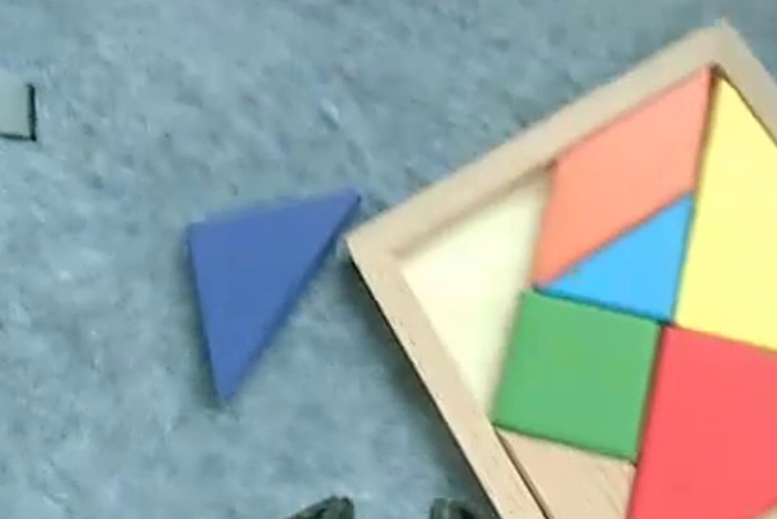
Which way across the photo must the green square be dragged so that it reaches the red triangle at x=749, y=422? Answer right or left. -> right
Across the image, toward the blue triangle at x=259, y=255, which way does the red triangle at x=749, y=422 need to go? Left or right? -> left
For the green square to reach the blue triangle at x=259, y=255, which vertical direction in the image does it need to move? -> up
